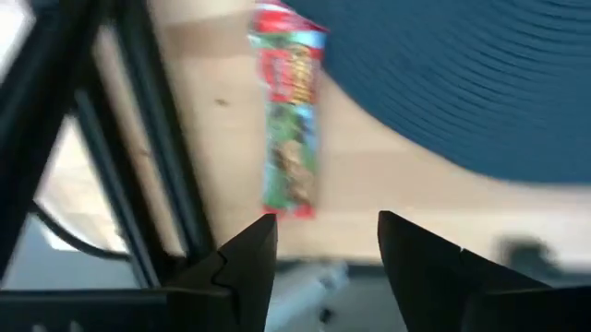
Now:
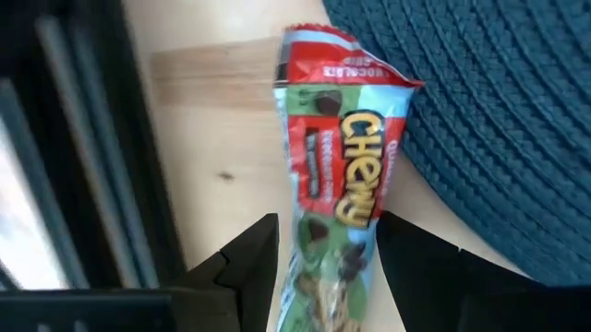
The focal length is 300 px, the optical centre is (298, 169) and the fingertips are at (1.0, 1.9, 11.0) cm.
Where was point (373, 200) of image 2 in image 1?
[309, 91]
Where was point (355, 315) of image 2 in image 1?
[309, 167]
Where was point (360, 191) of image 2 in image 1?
[302, 87]
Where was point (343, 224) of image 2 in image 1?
[294, 105]
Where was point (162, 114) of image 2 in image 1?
[173, 67]
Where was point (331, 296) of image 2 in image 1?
[291, 151]
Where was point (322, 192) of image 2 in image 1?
[283, 89]
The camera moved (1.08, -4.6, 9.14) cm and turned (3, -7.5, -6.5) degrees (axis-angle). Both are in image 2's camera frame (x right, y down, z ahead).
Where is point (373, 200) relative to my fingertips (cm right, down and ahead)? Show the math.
Same point in image 1: (309, 91)
Lens distortion: small
Corrected for the turn = (309, 91) rotated by (-3, 7.5, 6.5) degrees = (356, 110)
Disparity in y = 110 - 200 = -90 px
Pixels from centre = 110 - 169 = -59 px
Depth = (focal length * move down - pixels from centre * move ahead) / disparity = (300 * (-4.6) - (-59) * 9.14) / (-90) = (-1380 - (-539.26)) / (-90) = -840.74 / (-90) = 9.3 cm
Right of the camera = (x - centre x) * depth / focal length = (373 - 298) * 9.3 / 300 = 2.3 cm
Down from the camera = (y - centre y) * depth / focal length = (200 - 169) * 9.3 / 300 = 1.0 cm
From the fingertips = (right, down, depth) - fingertips = (2.3, 1.0, 9.3) - (1.0, 1.9, 11.0) = (1.3, -0.9, -1.7) cm
Between the fingers? maybe
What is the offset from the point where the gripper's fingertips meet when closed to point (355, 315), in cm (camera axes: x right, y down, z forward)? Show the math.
Same point in image 1: (309, 167)
Lens distortion: small
Corrected for the turn = (309, 167) rotated by (-3, 7.5, 6.5) degrees = (348, 186)
Disparity in y = 186 - 315 = -129 px
Pixels from centre = 186 - 169 = 17 px
Depth = (focal length * move down - pixels from centre * move ahead) / disparity = (300 * (-4.6) - 17 * 9.14) / (-129) = (-1380 - 155.38) / (-129) = -1535.38 / (-129) = 11.9 cm
Right of the camera = (x - centre x) * depth / focal length = (355 - 298) * 11.9 / 300 = 2.3 cm
Down from the camera = (y - centre y) * depth / focal length = (315 - 169) * 11.9 / 300 = 5.8 cm
From the fingertips = (right, down, depth) - fingertips = (2.3, 5.8, 11.9) - (1.0, 1.9, 11.0) = (1.3, 3.9, 0.9) cm
Between the fingers? no
